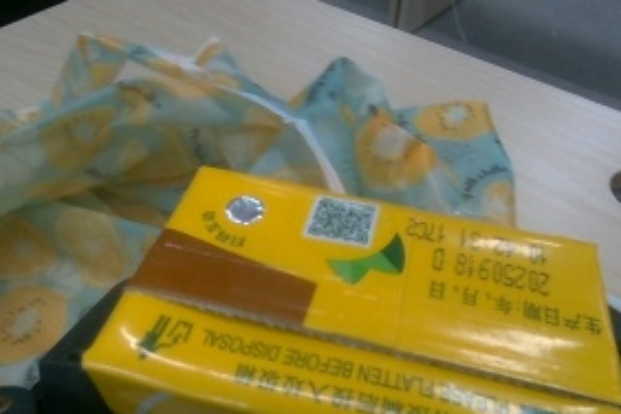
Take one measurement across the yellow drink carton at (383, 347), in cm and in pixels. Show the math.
True span ≈ 7.7 cm
Endpoints: (89, 347), (615, 347)
Span in pixels = 615 − 89 = 526 px
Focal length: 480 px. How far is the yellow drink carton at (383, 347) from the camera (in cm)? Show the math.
Distance = focal length × true span / span in pixels = 480 × 7.7 / 526 = 7.0 cm
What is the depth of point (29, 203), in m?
0.266
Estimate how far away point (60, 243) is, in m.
0.278
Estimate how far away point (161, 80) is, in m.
0.237
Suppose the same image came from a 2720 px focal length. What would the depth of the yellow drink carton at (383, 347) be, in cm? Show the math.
Distance = focal length × true span / span in pixels = 2720 × 7.7 / 526 = 39.8 cm
